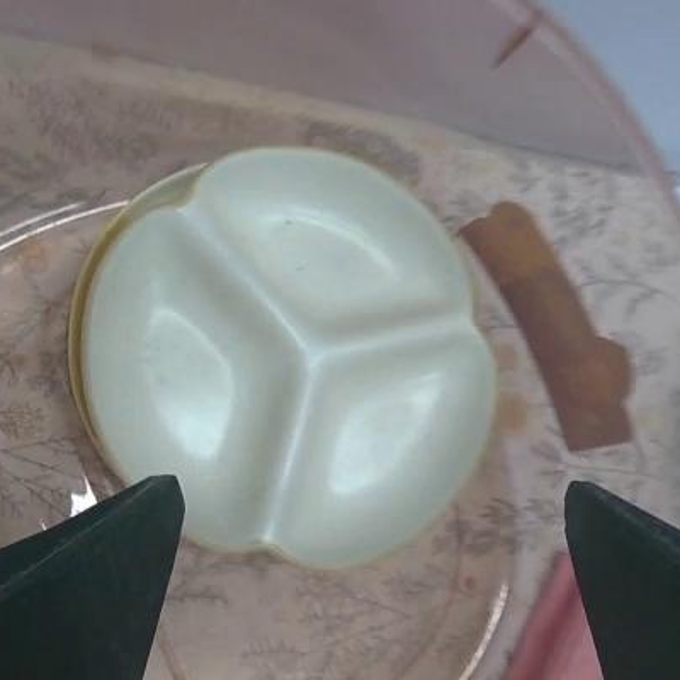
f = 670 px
> What's the range from the camera to the cream divided plate at x=286, y=356?
12.8 inches
> Could you tell me whether the cream divided plate at x=286, y=356 would fit into a gap 10 inches wide? (Y/N)
Y
